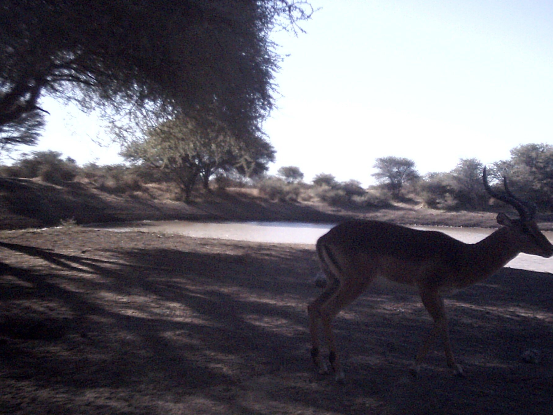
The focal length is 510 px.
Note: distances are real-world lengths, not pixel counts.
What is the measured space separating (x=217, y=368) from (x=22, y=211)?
743 inches

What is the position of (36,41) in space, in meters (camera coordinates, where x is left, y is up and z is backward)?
(4.65, 3.21, -9.94)

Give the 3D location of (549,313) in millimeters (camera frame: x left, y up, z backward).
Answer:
(-4378, -1699, -8189)

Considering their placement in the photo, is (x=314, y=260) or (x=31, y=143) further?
(x=31, y=143)

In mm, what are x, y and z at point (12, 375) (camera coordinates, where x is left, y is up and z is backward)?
(2319, -1469, -4542)

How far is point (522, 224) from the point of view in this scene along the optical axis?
586 cm

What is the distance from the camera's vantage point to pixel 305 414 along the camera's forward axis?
4056 millimetres

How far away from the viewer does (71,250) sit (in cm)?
1170

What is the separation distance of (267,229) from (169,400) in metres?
16.9

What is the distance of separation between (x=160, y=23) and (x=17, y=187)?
1682 cm

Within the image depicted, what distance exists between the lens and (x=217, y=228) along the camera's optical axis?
72.9 feet

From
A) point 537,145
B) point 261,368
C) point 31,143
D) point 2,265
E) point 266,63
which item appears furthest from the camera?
point 537,145

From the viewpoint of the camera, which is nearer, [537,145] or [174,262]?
[174,262]

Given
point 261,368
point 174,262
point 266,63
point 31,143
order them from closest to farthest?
point 261,368 < point 174,262 < point 266,63 < point 31,143

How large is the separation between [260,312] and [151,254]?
5.38 meters

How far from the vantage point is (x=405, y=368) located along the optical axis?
206 inches

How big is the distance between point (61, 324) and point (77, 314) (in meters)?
0.45

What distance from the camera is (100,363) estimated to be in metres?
4.92

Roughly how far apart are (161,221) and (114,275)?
16433mm

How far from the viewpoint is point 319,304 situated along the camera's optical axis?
5.48 m

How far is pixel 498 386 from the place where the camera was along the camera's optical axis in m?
4.87

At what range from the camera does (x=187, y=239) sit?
15432mm

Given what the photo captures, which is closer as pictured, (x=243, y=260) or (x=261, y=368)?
(x=261, y=368)
